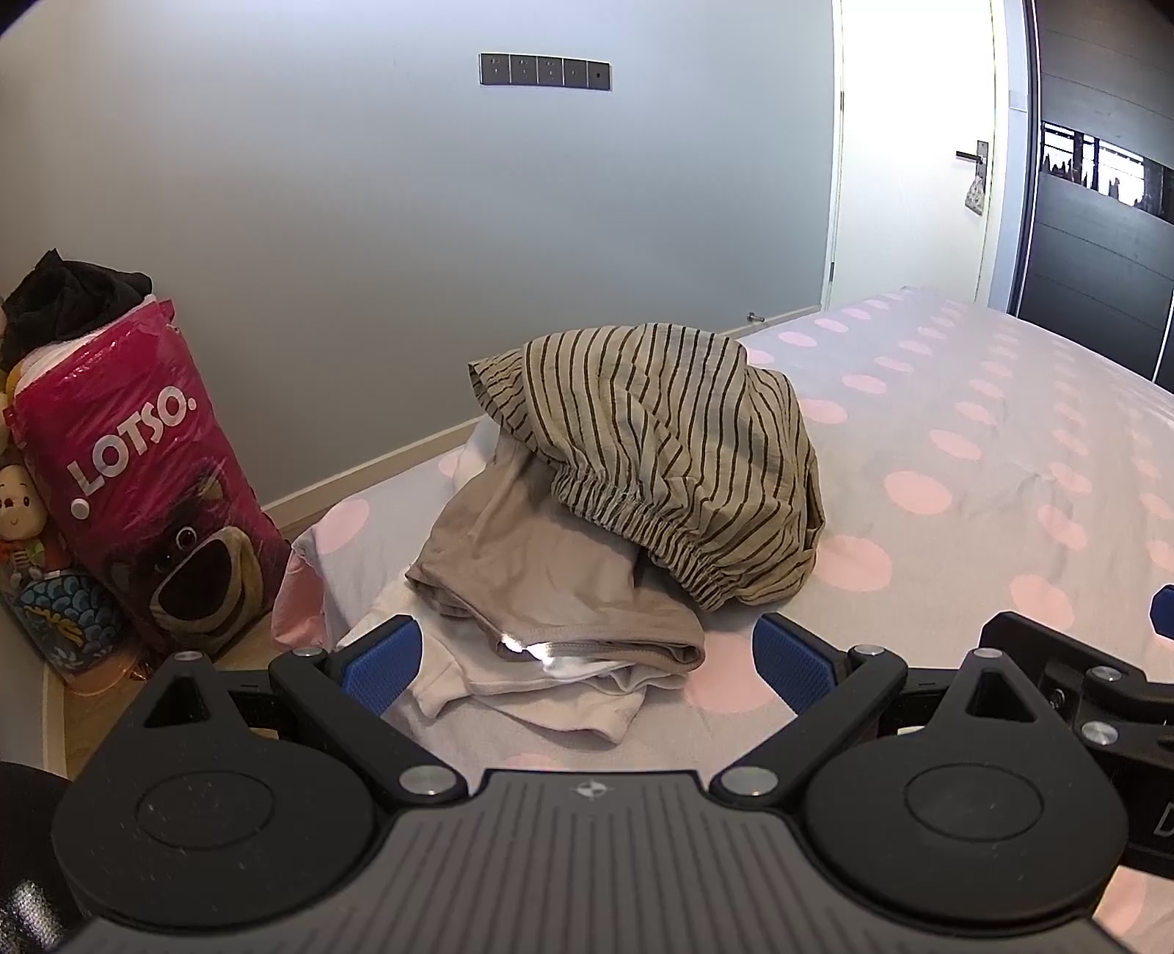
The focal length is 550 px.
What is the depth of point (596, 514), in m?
0.336
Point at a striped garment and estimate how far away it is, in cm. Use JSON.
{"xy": [674, 445], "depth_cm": 35.4}
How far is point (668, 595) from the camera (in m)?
0.340
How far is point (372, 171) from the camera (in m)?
1.023
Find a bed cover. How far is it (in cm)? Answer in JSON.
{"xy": [996, 468], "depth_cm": 52.0}
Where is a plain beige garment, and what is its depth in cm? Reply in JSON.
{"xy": [548, 584], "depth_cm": 31.8}
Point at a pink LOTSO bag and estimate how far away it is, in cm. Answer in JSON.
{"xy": [132, 461], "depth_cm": 65.7}
